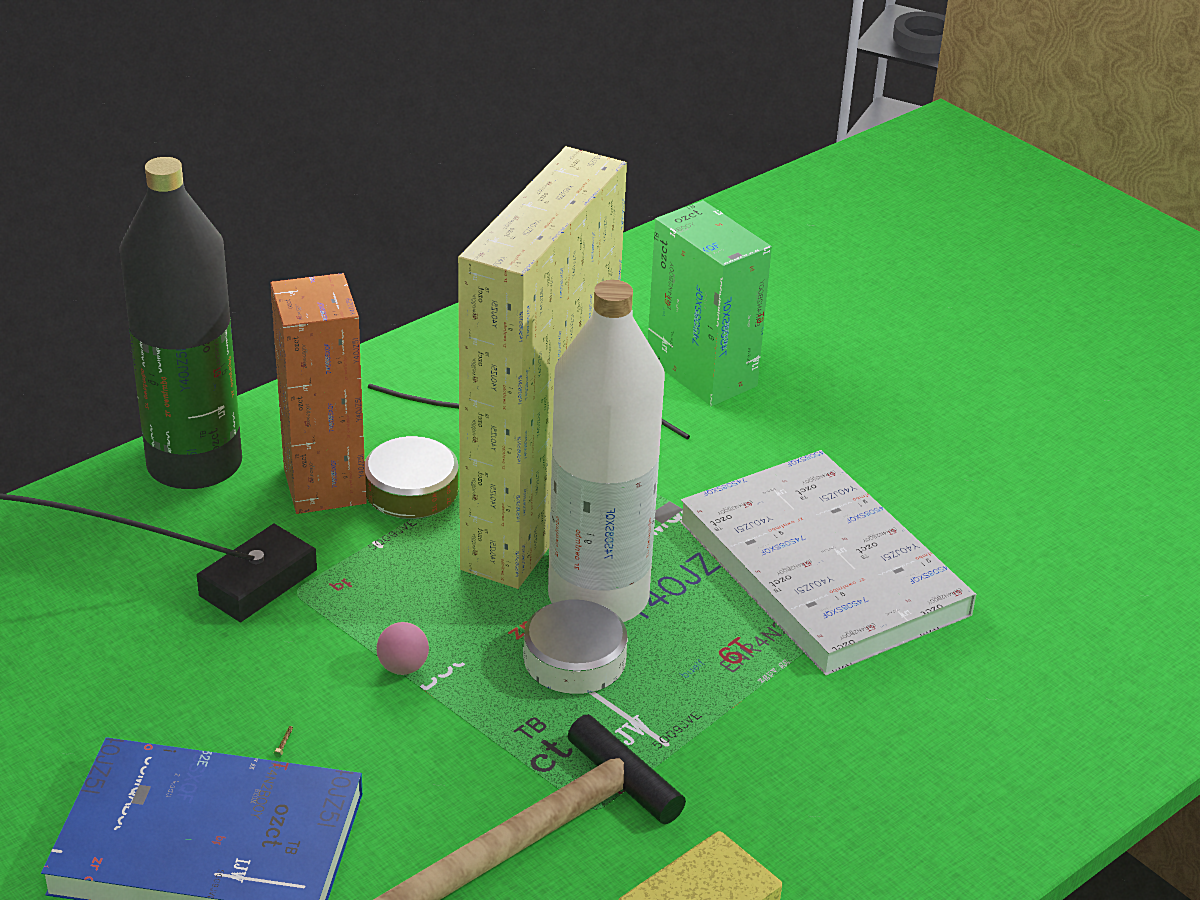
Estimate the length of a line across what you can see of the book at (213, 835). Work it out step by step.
True size ≈ 20.6 cm
Opposite edges: (68, 815), (342, 853)
Size in pixels = √((342 − 68)² + (853 − 815)²) = 277 px
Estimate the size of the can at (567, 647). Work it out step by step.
True size ≈ 8.3 cm
Opposite edges: (524, 647), (626, 647)
Size in pixels = 626 − 524 = 102 px
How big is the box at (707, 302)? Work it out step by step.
True size ≈ 18.4 cm
Opposite edges: (699, 397), (715, 209)
Size in pixels = √((715 − 699)² + (397 − 209)²) = 189 px
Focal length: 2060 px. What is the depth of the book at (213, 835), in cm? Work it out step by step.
Distance = focal length × true size / size in pixels = 2060 × 20.6 / 277 = 153.2 cm
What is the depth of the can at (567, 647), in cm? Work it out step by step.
Distance = focal length × true size / size in pixels = 2060 × 8.3 / 102 = 167.6 cm
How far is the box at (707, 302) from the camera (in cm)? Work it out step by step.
Distance = focal length × true size / size in pixels = 2060 × 18.4 / 189 = 200.6 cm
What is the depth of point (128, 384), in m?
3.547
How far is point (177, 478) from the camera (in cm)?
186.5
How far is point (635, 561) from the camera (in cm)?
171.6
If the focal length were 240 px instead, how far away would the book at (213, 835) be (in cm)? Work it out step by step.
Distance = focal length × true size / size in pixels = 240 × 20.6 / 277 = 17.8 cm
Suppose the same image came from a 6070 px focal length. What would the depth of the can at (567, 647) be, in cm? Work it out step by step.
Distance = focal length × true size / size in pixels = 6070 × 8.3 / 102 = 493.9 cm
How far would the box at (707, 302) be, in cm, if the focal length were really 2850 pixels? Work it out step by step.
Distance = focal length × true size / size in pixels = 2850 × 18.4 / 189 = 277.5 cm
